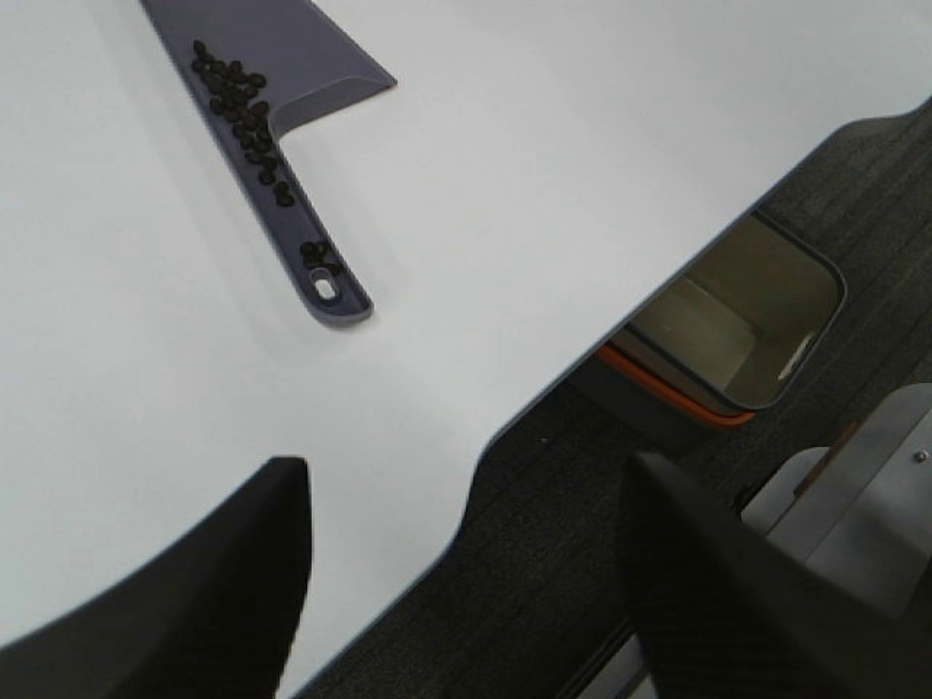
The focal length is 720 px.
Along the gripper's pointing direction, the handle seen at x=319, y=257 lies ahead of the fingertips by 27.8 centimetres.
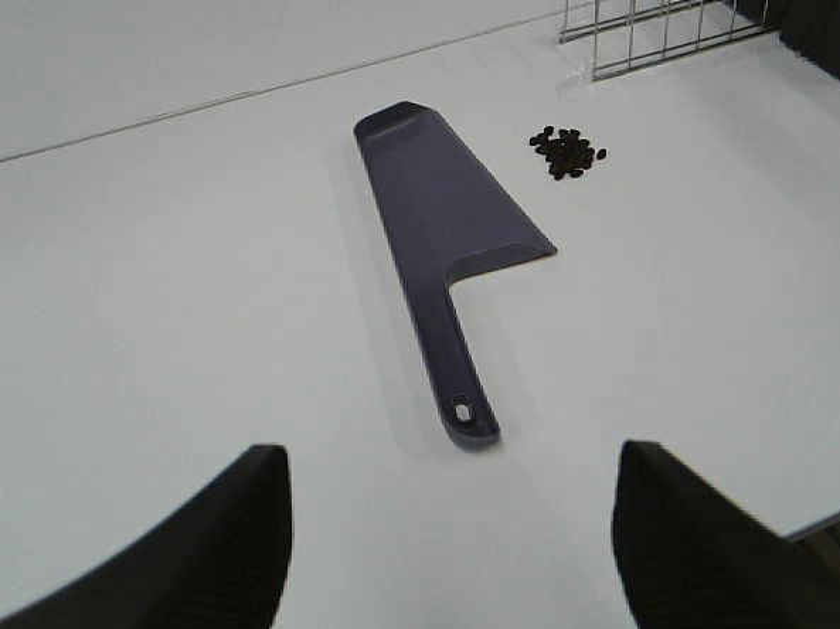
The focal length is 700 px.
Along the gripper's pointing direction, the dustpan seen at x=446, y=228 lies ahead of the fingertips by 42.2 centimetres.
